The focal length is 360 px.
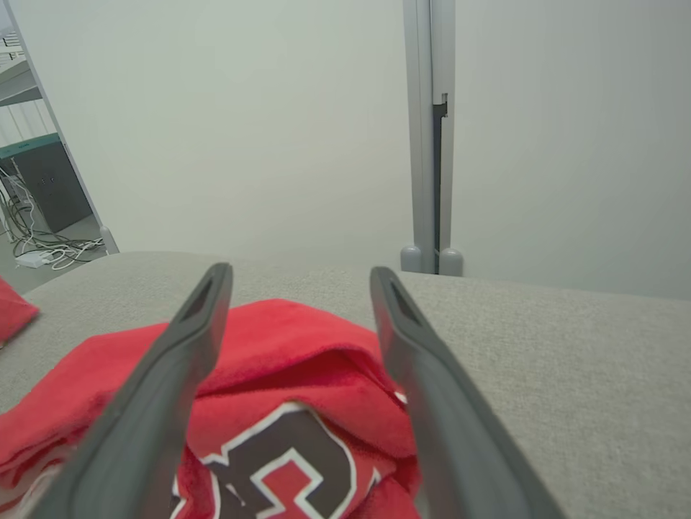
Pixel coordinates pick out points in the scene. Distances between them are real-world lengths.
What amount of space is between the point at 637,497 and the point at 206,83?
794 millimetres

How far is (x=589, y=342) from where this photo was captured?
0.261 m

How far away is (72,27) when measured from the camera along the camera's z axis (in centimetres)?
72.7

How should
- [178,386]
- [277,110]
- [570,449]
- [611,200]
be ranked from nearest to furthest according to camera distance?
[178,386], [570,449], [611,200], [277,110]

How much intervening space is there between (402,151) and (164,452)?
59.7 centimetres

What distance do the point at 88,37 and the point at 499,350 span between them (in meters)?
1.011

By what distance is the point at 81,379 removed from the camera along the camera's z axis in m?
0.123

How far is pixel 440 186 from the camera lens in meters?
0.621

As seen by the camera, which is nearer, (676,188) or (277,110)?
(676,188)

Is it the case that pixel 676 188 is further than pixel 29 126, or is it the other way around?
pixel 29 126

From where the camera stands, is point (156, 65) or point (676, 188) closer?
point (676, 188)

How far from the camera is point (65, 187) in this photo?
1.980 metres

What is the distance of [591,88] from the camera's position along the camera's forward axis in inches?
18.57

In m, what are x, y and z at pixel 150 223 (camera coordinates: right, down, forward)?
(-0.562, -0.106, 0.962)

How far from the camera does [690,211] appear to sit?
0.496 metres

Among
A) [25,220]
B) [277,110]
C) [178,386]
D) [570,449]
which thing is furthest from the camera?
[25,220]

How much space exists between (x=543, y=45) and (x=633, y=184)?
0.224 metres

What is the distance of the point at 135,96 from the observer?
755mm

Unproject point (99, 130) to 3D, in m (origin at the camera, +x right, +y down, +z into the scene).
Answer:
(-0.649, -0.341, 0.855)

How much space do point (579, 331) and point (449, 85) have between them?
40.2 centimetres

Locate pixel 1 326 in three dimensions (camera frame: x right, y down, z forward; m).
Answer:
(-0.356, 0.070, 0.321)

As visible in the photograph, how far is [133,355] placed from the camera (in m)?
0.132

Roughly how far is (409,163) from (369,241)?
0.173 meters
